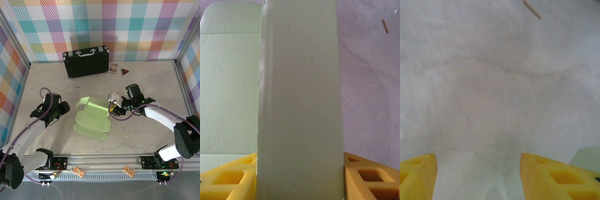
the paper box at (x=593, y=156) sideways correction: 20 cm to the right
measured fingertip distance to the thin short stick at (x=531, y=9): 26 cm
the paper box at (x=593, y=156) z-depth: 28 cm
